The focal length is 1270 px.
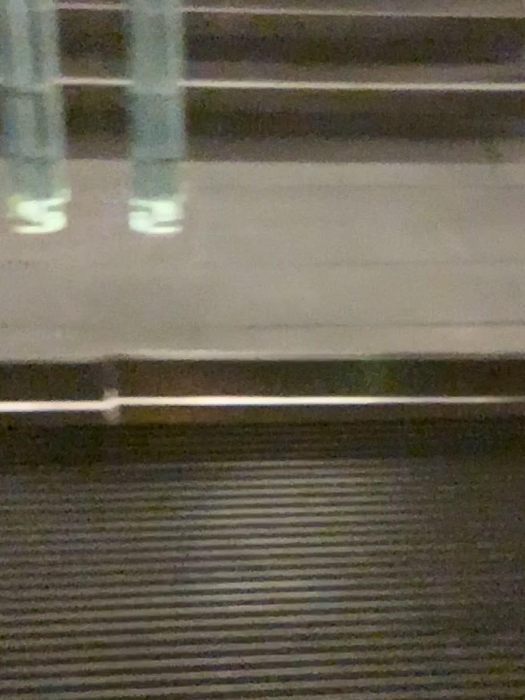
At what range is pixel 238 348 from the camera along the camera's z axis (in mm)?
2887

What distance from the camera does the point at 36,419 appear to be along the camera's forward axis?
260cm

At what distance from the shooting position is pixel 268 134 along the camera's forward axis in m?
4.25

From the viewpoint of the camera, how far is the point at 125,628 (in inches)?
81.7

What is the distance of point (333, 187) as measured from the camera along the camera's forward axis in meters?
3.89

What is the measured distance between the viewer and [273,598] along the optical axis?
2.15m

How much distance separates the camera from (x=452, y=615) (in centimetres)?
211

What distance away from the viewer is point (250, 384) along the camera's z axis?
108 inches

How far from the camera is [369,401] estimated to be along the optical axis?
271 centimetres
